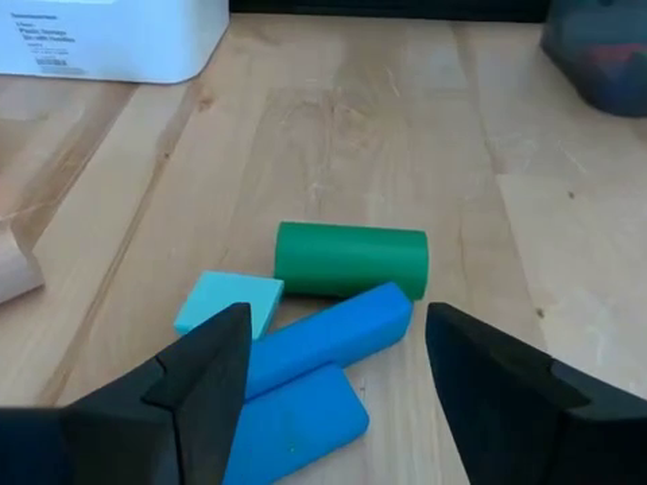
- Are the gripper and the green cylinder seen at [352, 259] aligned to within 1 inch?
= Yes
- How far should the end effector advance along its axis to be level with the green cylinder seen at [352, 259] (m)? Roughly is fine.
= 0.06
